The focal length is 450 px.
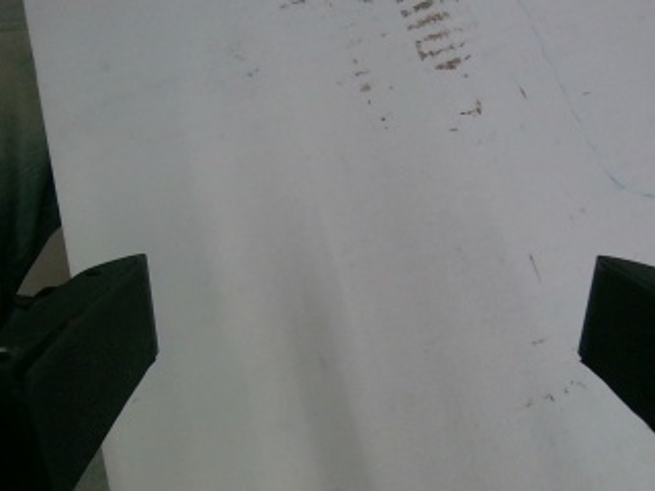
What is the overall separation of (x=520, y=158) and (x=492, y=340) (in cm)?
10.5

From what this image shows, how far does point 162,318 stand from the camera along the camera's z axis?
0.23 metres

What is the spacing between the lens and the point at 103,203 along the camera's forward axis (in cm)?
23.9

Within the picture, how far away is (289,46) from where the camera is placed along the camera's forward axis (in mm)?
267

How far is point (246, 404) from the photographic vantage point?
0.709 feet

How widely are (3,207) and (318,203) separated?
320mm

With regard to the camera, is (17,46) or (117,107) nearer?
(117,107)

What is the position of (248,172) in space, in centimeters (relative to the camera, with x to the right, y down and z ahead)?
(-4.4, -4.0, 24.6)

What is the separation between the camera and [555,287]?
23.6 cm

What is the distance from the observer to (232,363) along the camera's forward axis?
22.1 cm

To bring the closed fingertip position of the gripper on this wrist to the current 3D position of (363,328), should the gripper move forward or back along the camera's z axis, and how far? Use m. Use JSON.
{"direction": "forward", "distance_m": 0.115}

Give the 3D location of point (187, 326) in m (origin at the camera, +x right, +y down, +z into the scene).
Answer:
(-0.071, 0.041, 0.224)

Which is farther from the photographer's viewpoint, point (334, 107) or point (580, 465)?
point (334, 107)

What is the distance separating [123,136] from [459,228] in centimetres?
19.4

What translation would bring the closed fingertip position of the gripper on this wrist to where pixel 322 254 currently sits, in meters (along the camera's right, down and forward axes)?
(-0.011, -0.002, 0.124)

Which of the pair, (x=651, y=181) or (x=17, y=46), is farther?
(x=17, y=46)

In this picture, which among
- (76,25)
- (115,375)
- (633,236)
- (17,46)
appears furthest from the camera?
(17,46)

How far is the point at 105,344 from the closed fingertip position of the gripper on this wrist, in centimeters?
6.0

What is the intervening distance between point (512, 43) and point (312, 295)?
198 millimetres

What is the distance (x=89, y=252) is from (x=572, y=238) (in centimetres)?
25.9

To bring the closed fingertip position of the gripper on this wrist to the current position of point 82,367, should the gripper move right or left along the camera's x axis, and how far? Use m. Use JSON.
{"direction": "left", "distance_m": 0.046}

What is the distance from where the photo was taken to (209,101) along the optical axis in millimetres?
256

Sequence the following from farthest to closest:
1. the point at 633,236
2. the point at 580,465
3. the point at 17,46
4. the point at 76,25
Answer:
the point at 17,46
the point at 76,25
the point at 633,236
the point at 580,465

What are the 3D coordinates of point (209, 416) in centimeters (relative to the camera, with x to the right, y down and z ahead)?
(-5.7, 8.3, 21.4)

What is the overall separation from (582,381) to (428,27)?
220 millimetres

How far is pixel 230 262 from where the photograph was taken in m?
0.23

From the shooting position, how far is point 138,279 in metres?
0.09
